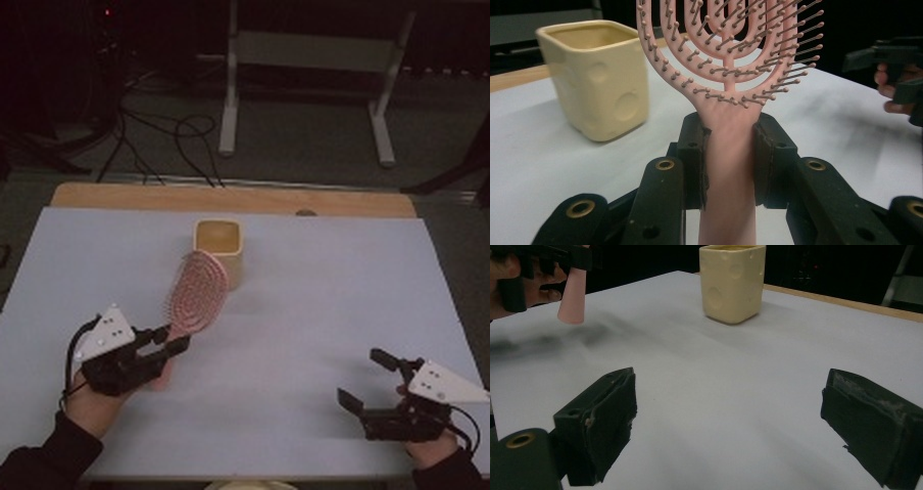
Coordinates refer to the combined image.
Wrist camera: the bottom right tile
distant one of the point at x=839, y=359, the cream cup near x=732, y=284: cream cup near x=732, y=284
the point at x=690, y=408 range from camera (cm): 21.8
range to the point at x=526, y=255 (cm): 23.9
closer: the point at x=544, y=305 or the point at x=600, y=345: point at x=600, y=345
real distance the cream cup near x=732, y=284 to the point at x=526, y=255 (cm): 24.5
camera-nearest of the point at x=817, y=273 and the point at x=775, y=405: point at x=775, y=405
